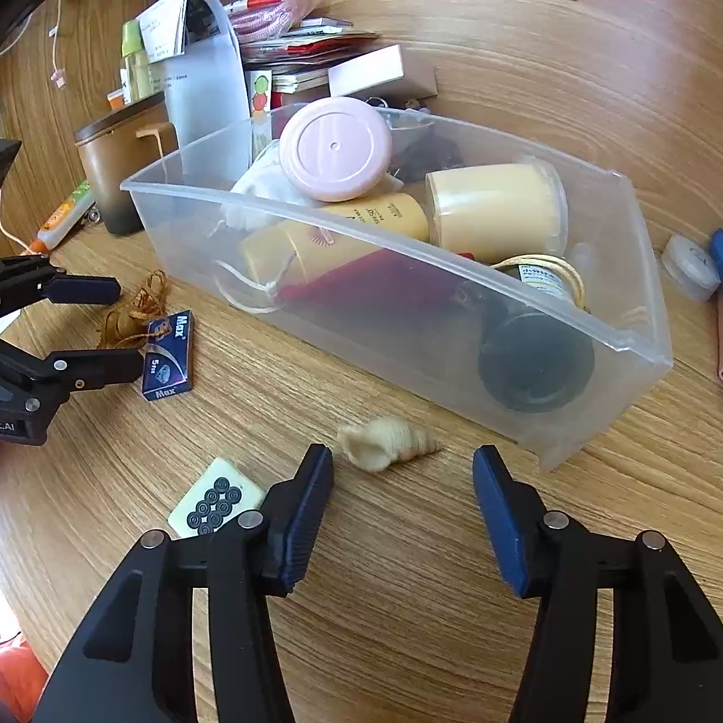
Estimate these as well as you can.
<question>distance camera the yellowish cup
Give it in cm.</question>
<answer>About 14.9 centimetres.</answer>
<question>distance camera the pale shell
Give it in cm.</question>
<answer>About 12.3 centimetres.</answer>
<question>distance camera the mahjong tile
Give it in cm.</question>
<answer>About 9.7 centimetres.</answer>
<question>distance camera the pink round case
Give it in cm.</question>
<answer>About 15.0 centimetres.</answer>
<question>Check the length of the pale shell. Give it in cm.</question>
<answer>About 3.4 centimetres.</answer>
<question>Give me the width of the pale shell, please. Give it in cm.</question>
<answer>About 1.9 centimetres.</answer>
